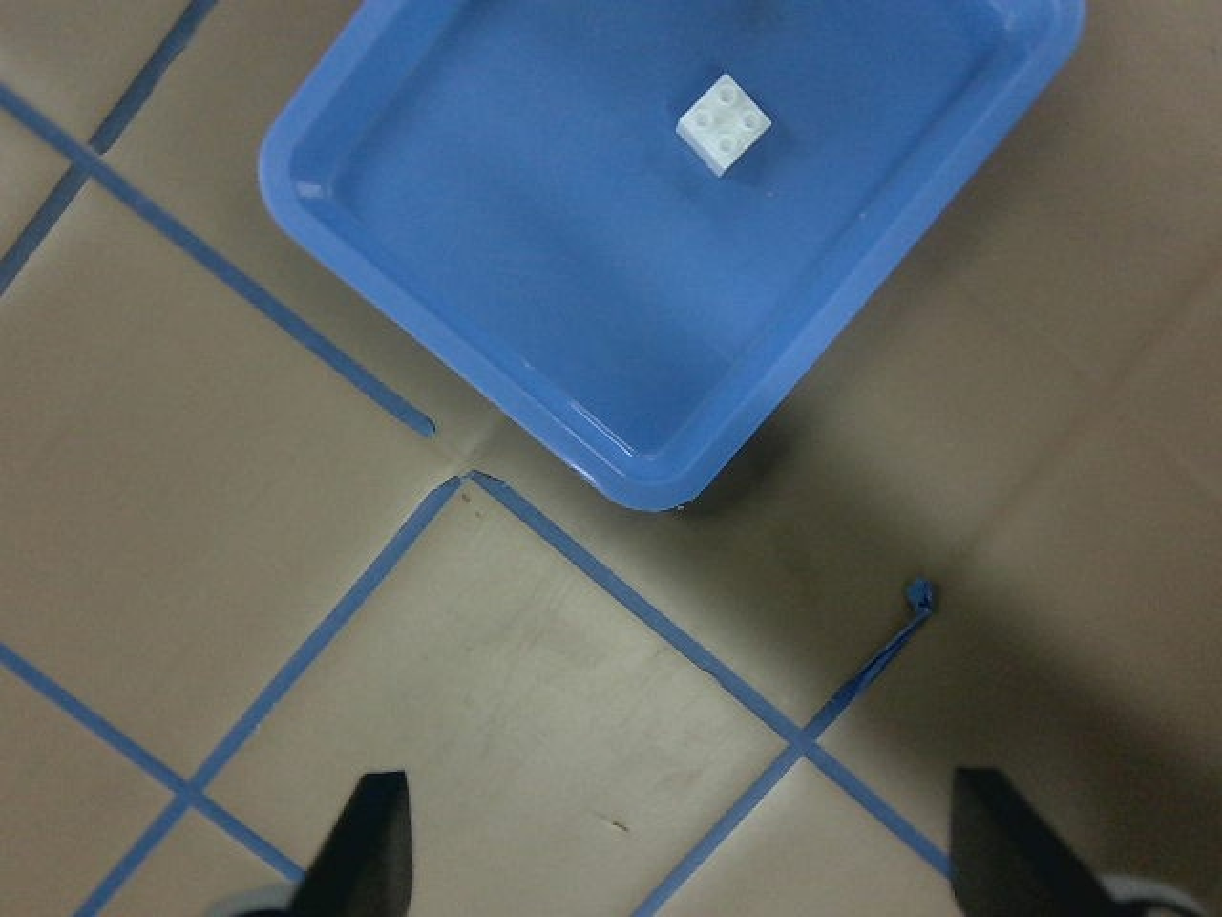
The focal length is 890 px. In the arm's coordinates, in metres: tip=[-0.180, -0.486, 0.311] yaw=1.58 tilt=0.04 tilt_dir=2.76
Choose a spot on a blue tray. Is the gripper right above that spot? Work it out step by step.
Blue tray: at (478, 157)
Where the gripper would land: (634, 526)
Gap right in the image ≈ -0.075 m
Gap up in the image ≈ 0.193 m
Image right, in the arm's axes = (cos(yaw), sin(yaw)) = (cos(1.58), sin(1.58)) = (-0.009, 1.000)
Image up, in the arm's axes = (-sin(yaw), cos(yaw)) = (-1.000, -0.009)
Move = gap right × image right + gap up × image up = -0.075 × (-0.009, 1.000) + 0.193 × (-1.000, -0.009) = (-0.192, -0.077) m
New position = tip + move = (-0.180, -0.486) + (-0.192, -0.077) = (-0.372, -0.563) m
Length of the move = √((-0.192)² + (-0.077)²) = 0.207 m
Lined up (within 0.02 m)? 0.207 ≥ 0.02, so no
